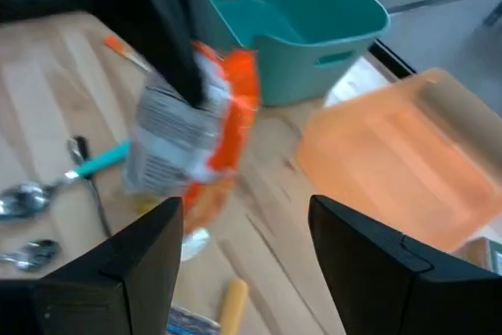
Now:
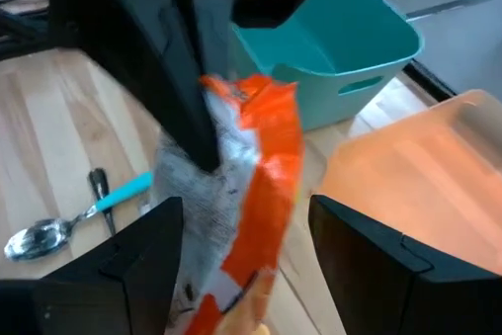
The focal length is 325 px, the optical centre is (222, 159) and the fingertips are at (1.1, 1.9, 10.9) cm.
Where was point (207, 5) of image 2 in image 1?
out of view
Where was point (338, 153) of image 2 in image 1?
[311, 122]
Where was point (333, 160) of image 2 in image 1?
[307, 129]
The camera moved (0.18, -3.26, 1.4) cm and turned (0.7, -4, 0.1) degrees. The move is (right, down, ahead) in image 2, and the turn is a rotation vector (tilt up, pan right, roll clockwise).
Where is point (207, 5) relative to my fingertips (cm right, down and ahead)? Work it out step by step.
In image 1: out of view, so can't triangulate
Depth ≈ 10.9 cm
Right of the camera = (x − centre x) × depth ÷ focal length = (207 − 222) × 10.9 ÷ 325 = -0.5 cm
Down from the camera = (y − centre y) × depth ÷ focal length = (5 − 159) × 10.9 ÷ 325 = -5.2 cm
Offset = (right, down, depth) − fingertips = (-0.5, -5.2, 10.9) − (1.1, 1.9, 10.9) = (-1.6, -7.1, 0.0) cm
Would closing now pinch that exact spot? no
